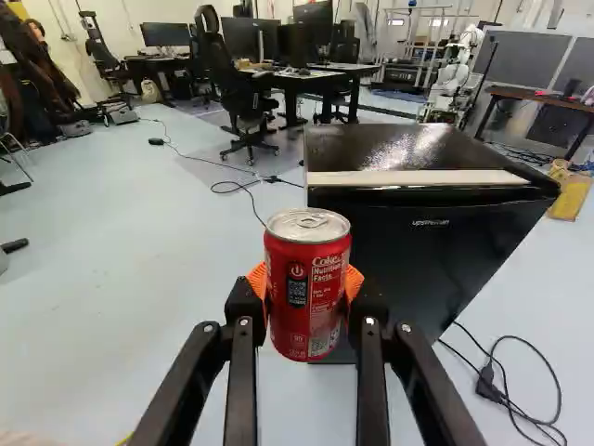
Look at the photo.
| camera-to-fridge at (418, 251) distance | 48 centimeters |
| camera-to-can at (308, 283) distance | 14 centimeters |
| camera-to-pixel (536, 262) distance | 132 centimeters |
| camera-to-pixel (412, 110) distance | 422 centimeters |
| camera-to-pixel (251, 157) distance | 230 centimeters |
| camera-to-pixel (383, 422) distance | 8 centimeters |
